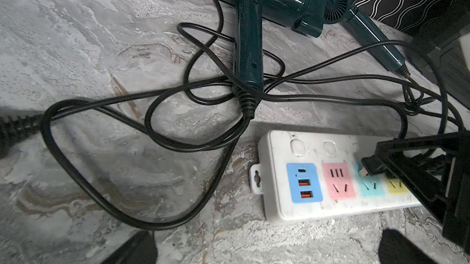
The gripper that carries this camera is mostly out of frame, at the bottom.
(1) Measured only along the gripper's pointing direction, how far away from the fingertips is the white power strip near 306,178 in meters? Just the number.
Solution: 0.110
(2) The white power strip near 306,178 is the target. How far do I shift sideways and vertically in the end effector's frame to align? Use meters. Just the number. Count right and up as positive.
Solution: [0.035, -0.066]
